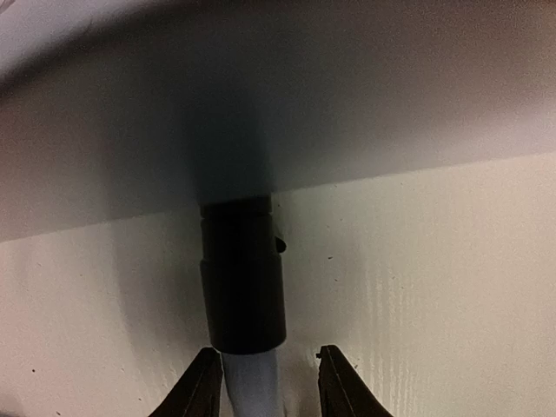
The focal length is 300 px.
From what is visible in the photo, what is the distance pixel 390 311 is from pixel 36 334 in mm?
192

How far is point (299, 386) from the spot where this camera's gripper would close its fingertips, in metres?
0.046

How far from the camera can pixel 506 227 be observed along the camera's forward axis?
0.418 feet

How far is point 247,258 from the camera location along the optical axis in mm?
83

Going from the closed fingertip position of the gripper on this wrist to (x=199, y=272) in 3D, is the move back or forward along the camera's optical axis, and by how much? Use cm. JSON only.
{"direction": "forward", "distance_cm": 3.3}

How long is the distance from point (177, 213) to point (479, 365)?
0.180m

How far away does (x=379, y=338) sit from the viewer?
0.410 ft

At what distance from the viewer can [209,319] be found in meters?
0.085

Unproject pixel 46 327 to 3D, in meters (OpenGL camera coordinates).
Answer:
(-0.125, -0.066, -0.124)

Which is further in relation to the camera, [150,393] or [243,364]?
[150,393]

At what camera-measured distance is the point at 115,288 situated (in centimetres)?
12.6

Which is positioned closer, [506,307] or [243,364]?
[243,364]

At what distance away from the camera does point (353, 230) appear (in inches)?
5.00

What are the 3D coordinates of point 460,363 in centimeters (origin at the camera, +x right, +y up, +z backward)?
(10.2, -8.3, -12.4)

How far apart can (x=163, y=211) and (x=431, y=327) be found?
5.47 inches

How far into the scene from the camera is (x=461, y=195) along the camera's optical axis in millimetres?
128

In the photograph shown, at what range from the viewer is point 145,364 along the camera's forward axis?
0.407 feet

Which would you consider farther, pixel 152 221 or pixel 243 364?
pixel 152 221

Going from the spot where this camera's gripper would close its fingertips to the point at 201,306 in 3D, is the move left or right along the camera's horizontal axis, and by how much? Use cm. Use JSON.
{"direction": "left", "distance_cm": 3.0}

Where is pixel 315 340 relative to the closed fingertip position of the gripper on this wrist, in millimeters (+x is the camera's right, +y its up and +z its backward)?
(20, -7, -31)

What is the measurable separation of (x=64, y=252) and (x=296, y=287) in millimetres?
117

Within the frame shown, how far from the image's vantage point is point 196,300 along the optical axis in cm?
12.6

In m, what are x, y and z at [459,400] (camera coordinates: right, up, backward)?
(0.107, -0.109, -0.123)

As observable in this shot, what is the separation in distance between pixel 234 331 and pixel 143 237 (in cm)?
7.0

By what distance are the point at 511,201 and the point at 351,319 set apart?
0.361ft
